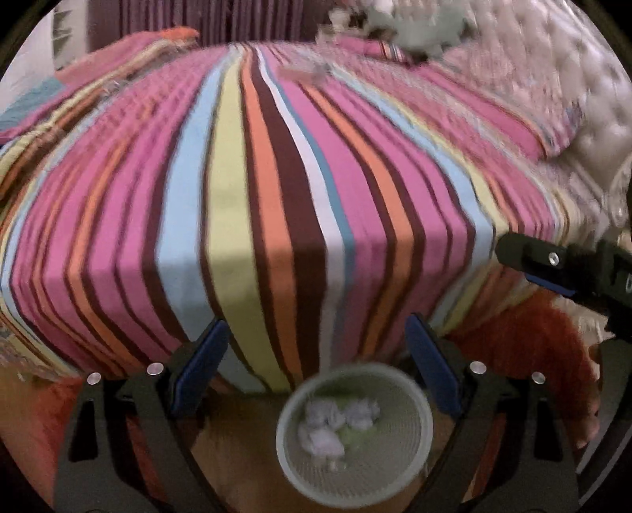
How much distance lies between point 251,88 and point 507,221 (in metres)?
0.413

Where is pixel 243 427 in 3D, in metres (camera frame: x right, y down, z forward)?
(-0.163, 0.384, 0.428)

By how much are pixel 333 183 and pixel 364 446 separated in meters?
0.497

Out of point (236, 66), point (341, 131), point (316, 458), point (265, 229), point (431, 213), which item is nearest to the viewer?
point (265, 229)

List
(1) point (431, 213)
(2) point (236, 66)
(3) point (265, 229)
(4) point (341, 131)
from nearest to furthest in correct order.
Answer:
(3) point (265, 229) → (1) point (431, 213) → (4) point (341, 131) → (2) point (236, 66)

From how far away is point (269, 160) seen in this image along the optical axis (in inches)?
7.60

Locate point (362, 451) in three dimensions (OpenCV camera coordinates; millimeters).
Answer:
(95, 402, 375)

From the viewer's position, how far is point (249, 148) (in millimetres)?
201

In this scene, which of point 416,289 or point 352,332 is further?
point 352,332

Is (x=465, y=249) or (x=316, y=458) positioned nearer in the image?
(x=465, y=249)

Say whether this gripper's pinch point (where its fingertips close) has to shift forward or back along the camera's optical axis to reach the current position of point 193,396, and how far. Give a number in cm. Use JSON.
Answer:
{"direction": "back", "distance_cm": 6.4}

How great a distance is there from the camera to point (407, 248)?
17.9 centimetres

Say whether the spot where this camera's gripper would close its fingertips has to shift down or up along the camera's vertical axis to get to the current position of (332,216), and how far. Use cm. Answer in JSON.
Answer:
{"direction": "up", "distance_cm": 6.4}

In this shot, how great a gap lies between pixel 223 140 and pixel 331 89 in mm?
250

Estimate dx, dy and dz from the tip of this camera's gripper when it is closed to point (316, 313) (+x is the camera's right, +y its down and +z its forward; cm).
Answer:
(0.0, 1.2, 6.5)

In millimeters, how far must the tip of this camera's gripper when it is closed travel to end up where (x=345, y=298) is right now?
65

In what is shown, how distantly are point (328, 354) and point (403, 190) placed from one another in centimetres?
19.8

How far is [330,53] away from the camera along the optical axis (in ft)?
2.360

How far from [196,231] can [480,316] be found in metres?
0.476

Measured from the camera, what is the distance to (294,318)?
0.194 m

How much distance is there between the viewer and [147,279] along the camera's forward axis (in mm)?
137

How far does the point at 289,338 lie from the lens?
0.216 meters

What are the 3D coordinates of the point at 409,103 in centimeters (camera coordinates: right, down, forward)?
(18.0, -29.6, 37.4)

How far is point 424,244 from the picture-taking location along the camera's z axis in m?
0.182

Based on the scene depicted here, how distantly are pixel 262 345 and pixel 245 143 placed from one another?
0.191m

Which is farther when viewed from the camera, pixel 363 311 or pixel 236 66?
pixel 236 66

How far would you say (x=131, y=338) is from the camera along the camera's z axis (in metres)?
0.162
